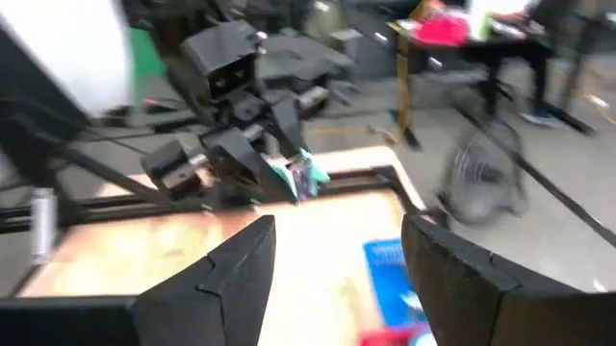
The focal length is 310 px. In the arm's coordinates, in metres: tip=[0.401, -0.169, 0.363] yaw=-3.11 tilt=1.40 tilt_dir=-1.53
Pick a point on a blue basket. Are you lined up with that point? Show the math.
Blue basket: at (395, 288)
Spot straight below the gripper: below the image
Gap right in the image ≈ 0.098 m
Gap up in the image ≈ 0.253 m
Image right, in the arm's axes = (cos(yaw), sin(yaw)) = (cos(-3.11), sin(-3.11)) = (-1.000, -0.032)
Image up, in the arm's axes = (-sin(yaw), cos(yaw)) = (0.032, -1.000)
Move = gap right · image right + gap up · image up = 0.098 · (-1.000, -0.032) + 0.253 · (0.032, -1.000) = (-0.090, -0.256) m
Goal = tip + move = (0.401, -0.169) + (-0.090, -0.256) = (0.311, -0.425) m
Distance to move = √((-0.090)² + (-0.256)²) = 0.271 m
Lined up (within 0.02 m)? 0.271 ≥ 0.02, so no
